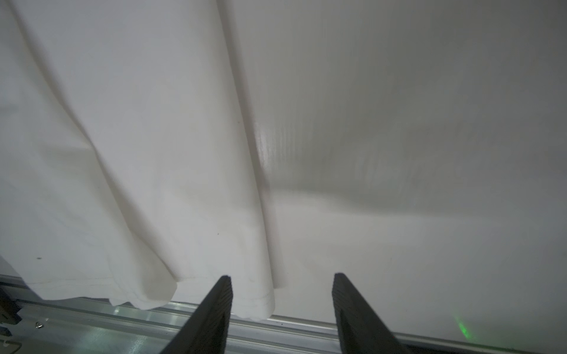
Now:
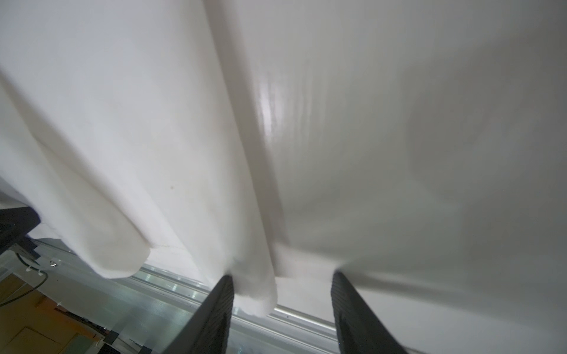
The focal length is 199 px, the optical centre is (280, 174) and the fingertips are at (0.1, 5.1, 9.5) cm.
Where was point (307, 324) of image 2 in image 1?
[301, 327]
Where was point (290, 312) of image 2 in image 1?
[285, 319]
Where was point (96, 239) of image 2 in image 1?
[148, 277]
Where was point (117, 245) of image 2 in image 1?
[155, 281]
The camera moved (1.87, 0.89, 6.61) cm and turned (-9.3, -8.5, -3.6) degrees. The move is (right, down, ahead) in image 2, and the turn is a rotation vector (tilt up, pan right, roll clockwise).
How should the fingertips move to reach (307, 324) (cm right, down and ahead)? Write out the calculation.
In image 1: (301, 327)
Lens distortion: small
Corrected for the turn = (301, 327) rotated by (9.3, 8.5, 3.6) degrees = (320, 285)
Shift in y = 285 - 324 = -39 px
Pixels from centre = 285 - 174 = 111 px
Depth = (focal length * move down - pixels from centre * move ahead) / shift = (199 * 0.89 - 111 * 6.61) / (-39) = (177.11 - 733.71) / (-39) = -556.6 / (-39) = 14.3 cm
Right of the camera ≈ 1.9 cm
Down from the camera ≈ 10.1 cm
Offset = (right, down, depth) - fingertips = (1.9, 10.1, 14.3) - (0.1, 5.1, 9.5) = (1.8, 5.0, 4.8) cm
Between the fingers? no
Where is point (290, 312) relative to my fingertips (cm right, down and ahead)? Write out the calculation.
In image 1: (285, 319)
Lens distortion: small
Corrected for the turn = (285, 319) rotated by (9.3, 8.5, 3.6) degrees = (306, 277)
Shift in y = 277 - 312 = -35 px
Pixels from centre = 277 - 174 = 103 px
Depth = (focal length * move down - pixels from centre * move ahead) / shift = (199 * 0.89 - 103 * 6.61) / (-35) = (177.11 - 680.83) / (-35) = -503.72 / (-35) = 14.4 cm
Right of the camera ≈ 0.7 cm
Down from the camera ≈ 9.4 cm
Offset = (right, down, depth) - fingertips = (0.7, 9.4, 14.4) - (0.1, 5.1, 9.5) = (0.6, 4.3, 4.9) cm
Between the fingers? no
